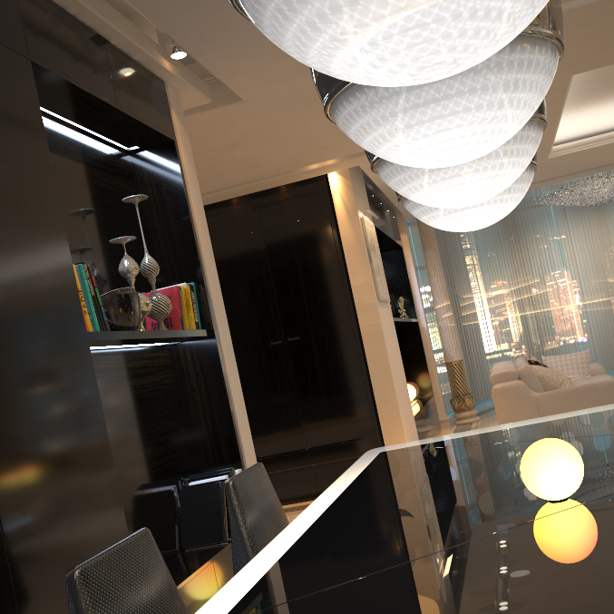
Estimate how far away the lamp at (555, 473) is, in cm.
162.9
